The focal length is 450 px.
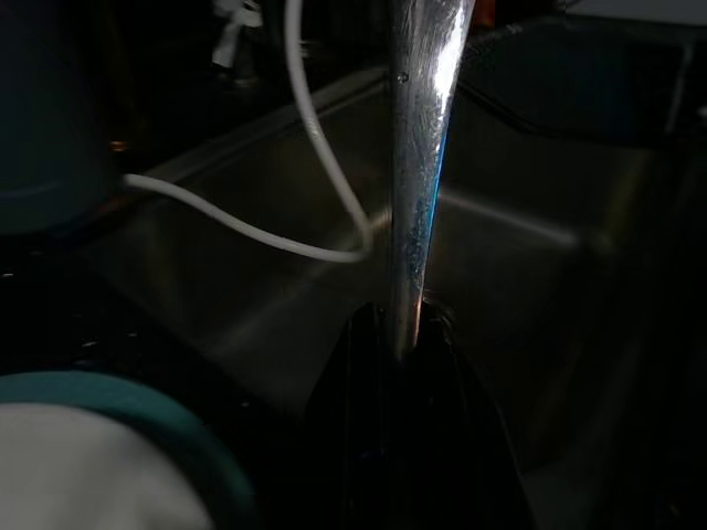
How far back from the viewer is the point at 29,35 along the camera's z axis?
0.252 metres

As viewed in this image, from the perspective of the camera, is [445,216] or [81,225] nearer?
[81,225]

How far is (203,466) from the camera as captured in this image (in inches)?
6.26

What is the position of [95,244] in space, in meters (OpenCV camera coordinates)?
(-0.192, -0.012, 0.334)

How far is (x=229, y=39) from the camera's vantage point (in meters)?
0.446

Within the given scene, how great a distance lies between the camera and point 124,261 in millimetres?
342

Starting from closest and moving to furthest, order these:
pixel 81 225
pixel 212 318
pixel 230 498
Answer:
1. pixel 230 498
2. pixel 81 225
3. pixel 212 318

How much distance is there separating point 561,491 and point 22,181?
0.340 meters

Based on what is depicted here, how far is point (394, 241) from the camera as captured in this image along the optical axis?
0.080 meters

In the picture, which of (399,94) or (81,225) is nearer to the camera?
(399,94)

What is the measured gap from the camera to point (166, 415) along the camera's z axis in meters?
0.172

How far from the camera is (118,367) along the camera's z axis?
211 millimetres

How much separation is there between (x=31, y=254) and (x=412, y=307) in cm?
29.1

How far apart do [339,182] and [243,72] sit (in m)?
0.218

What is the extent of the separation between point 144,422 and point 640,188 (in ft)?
1.849

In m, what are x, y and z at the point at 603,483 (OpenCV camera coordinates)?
(0.103, 0.091, 0.182)

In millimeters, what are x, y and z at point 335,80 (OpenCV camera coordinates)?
(-22, -218, 540)

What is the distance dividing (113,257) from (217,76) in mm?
257

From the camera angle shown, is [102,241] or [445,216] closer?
[102,241]

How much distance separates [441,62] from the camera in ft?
0.229

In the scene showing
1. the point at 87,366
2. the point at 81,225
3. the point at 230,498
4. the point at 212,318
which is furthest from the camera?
the point at 212,318

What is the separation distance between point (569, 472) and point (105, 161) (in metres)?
0.347

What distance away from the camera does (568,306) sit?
1.719ft
